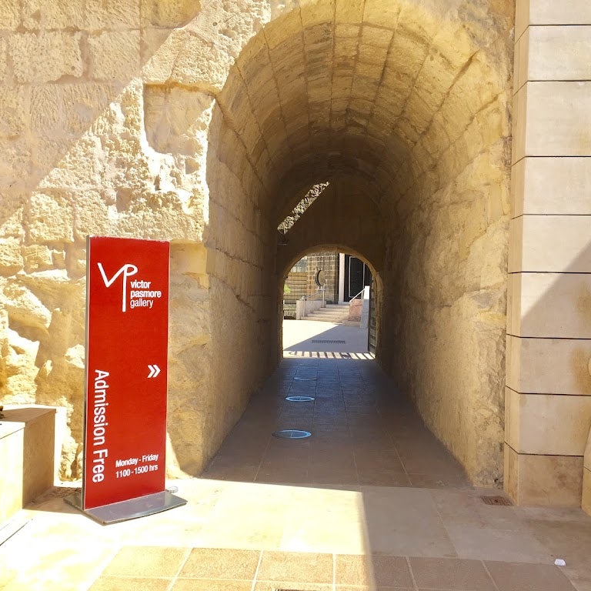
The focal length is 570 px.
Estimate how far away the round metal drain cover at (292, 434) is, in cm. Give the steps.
Edges: (272, 434), (311, 434)
Physical span ~ 36.0 cm
Apparent span = 311 - 272 = 39 px
Depth = focal length * physical span / apparent span = 570 * 36.0 / 39 = 526.2 cm
